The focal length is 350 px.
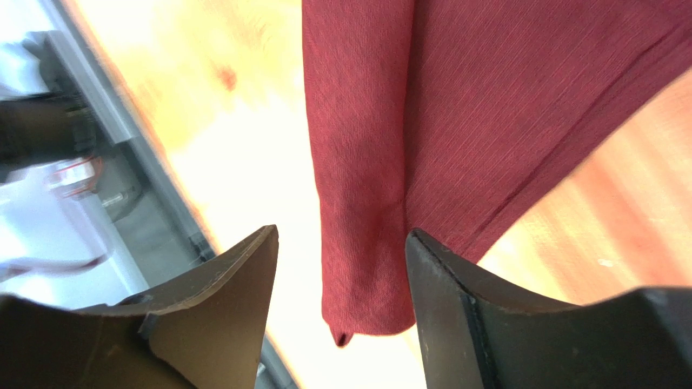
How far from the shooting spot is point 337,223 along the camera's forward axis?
0.184 metres

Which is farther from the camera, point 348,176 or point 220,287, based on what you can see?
point 348,176

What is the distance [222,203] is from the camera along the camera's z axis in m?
0.291

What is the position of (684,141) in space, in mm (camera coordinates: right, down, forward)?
(134, -20, 135)

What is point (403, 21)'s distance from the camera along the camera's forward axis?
0.162 m

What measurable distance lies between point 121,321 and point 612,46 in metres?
0.181

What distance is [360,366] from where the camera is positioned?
259mm

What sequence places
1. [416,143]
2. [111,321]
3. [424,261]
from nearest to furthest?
[111,321]
[424,261]
[416,143]

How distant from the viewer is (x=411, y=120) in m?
0.186

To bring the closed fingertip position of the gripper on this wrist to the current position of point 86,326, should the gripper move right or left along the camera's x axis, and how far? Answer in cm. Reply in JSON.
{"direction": "left", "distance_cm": 3.2}

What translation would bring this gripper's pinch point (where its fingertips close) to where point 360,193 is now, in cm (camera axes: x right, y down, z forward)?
(1.0, -1.7, 2.9)

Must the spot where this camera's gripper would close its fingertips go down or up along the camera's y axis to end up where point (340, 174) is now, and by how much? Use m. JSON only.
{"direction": "up", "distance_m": 0.027}

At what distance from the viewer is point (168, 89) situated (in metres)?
0.288

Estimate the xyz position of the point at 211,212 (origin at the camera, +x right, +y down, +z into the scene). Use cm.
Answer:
(-11.3, 1.6, 30.2)

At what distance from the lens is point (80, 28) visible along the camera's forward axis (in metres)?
0.329

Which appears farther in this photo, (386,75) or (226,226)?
(226,226)

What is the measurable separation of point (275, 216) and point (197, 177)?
0.288 feet

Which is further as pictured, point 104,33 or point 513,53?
point 104,33

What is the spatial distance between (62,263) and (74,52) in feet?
1.077

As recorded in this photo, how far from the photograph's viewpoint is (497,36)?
157 millimetres

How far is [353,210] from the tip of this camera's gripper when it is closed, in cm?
3.3

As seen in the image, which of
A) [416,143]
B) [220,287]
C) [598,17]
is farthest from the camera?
[416,143]

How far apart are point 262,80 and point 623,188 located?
20.8cm

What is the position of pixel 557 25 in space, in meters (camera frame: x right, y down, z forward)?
(0.090, -0.070, 0.144)

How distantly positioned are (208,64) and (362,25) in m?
0.147

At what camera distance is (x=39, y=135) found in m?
0.315

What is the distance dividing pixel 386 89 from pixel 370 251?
0.083 meters
